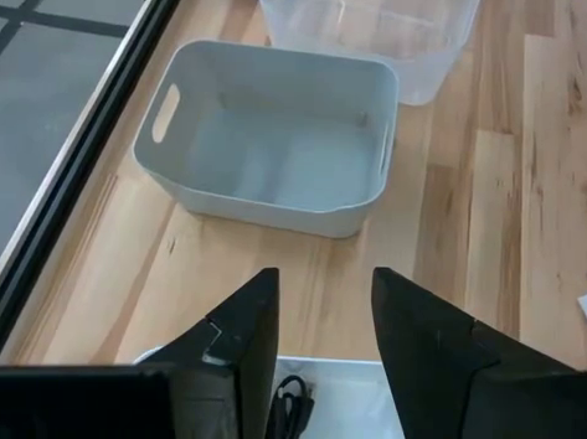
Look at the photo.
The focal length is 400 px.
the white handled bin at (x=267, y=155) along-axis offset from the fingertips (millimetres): 289
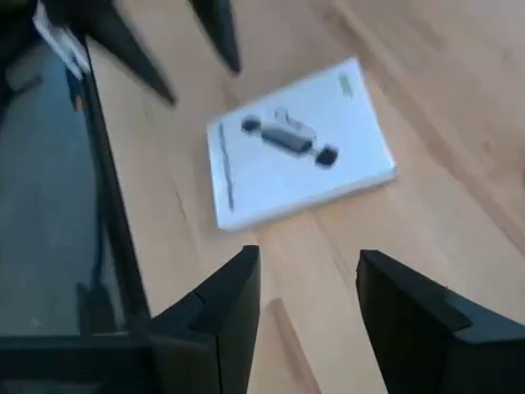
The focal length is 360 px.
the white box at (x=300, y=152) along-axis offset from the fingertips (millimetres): 127
